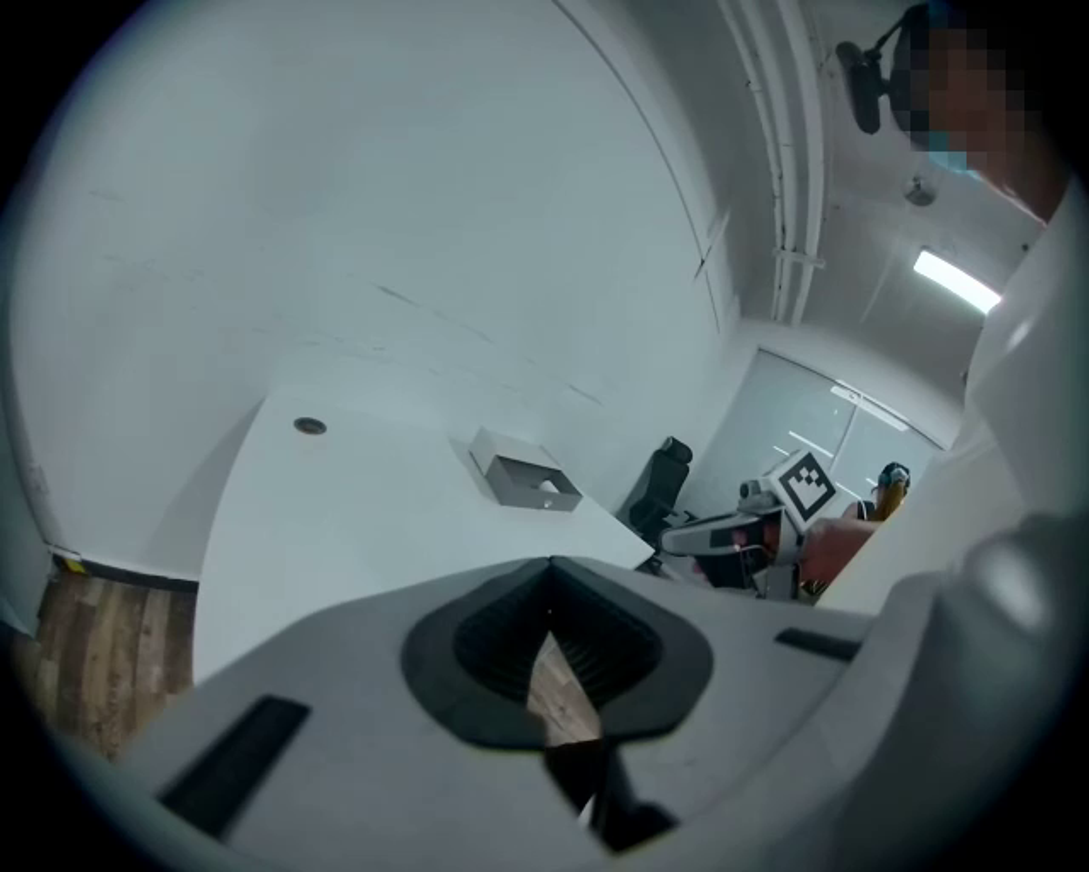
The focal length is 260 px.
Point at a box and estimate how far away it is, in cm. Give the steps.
Pixel: (523, 477)
Endpoints: (474, 460), (581, 494)
Size in pixels = sqrt((581 - 474)**2 + (494 - 460)**2) = 112 px
True size ~ 28.7 cm
Depth = focal length * true size / size in pixels = 260 * 28.7 / 112 = 66.6 cm
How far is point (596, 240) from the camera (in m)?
0.670
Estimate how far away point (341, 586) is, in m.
0.199
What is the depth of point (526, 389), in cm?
80.5
